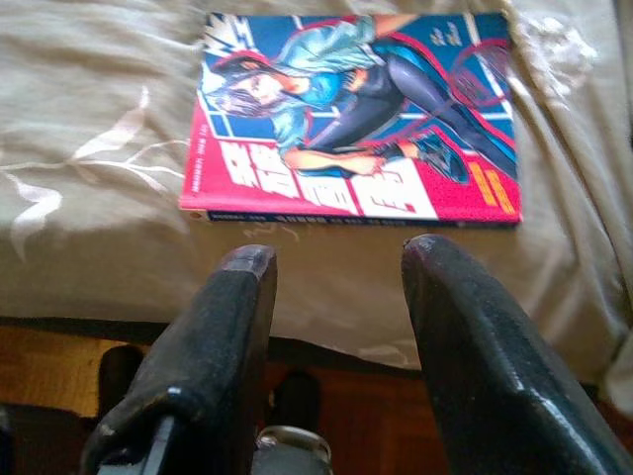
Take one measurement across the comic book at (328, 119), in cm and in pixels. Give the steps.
True span: about 20.0 cm
Endpoints: (193, 119), (511, 119)
Apparent span = 511 - 193 = 318 px
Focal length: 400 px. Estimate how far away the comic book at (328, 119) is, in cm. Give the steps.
Depth = focal length * true span / apparent span = 400 * 20.0 / 318 = 25.2 cm
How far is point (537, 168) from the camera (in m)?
0.24
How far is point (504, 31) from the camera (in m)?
0.26
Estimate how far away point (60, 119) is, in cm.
25.8
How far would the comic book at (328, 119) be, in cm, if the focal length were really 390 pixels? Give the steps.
Depth = focal length * true span / apparent span = 390 * 20.0 / 318 = 24.5 cm
